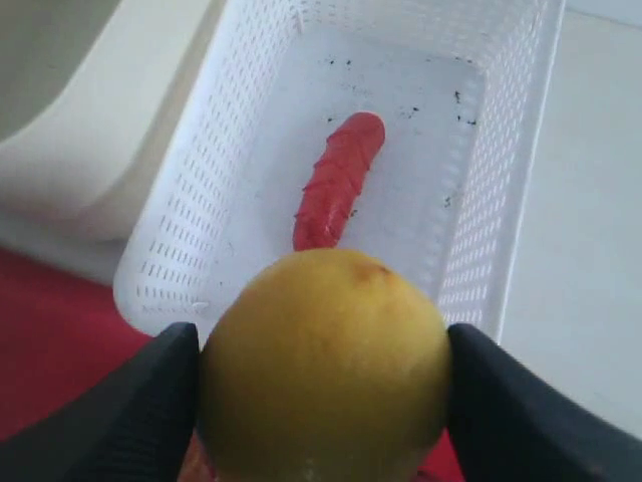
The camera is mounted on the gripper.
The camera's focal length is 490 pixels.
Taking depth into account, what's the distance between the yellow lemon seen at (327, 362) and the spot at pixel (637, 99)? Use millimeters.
around 300mm

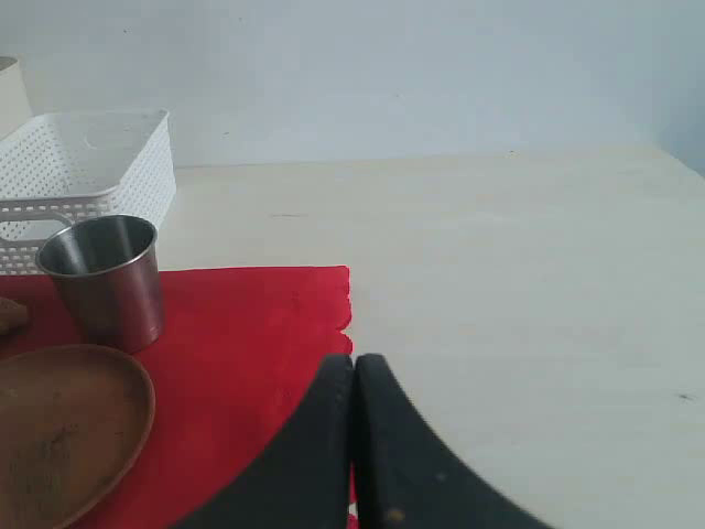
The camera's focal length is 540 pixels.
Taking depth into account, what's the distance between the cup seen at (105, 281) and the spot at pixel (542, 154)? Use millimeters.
around 535mm

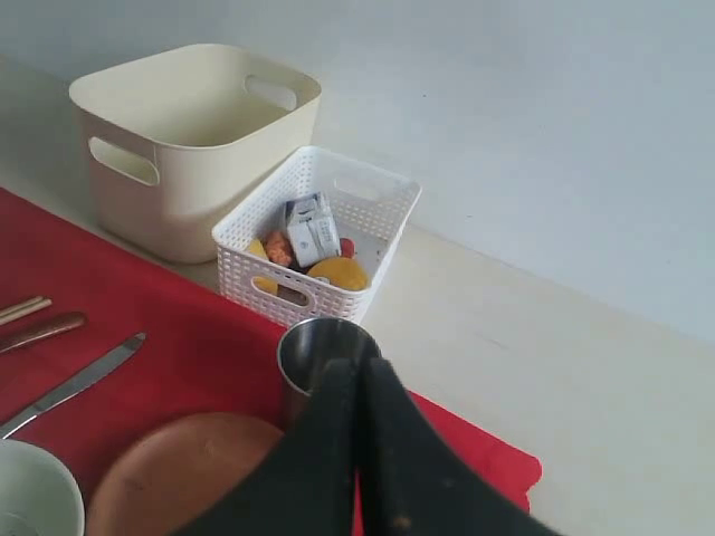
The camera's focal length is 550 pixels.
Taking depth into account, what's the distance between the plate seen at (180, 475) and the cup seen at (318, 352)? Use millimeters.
around 130mm

